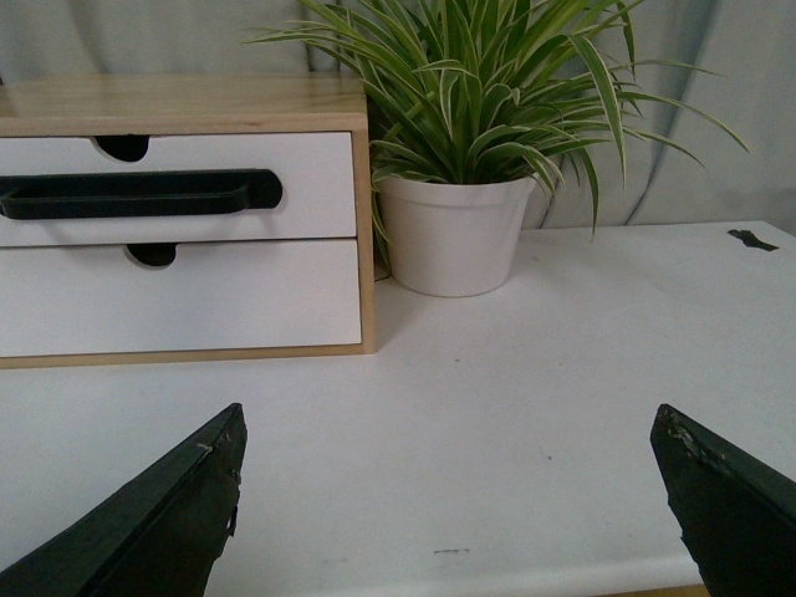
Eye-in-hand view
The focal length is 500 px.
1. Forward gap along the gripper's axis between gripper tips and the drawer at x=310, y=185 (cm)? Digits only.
28.1
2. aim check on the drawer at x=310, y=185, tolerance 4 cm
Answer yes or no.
no
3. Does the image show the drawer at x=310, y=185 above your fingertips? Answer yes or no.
yes
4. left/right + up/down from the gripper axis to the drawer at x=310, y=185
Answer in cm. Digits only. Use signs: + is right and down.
(-7.3, 3.6)
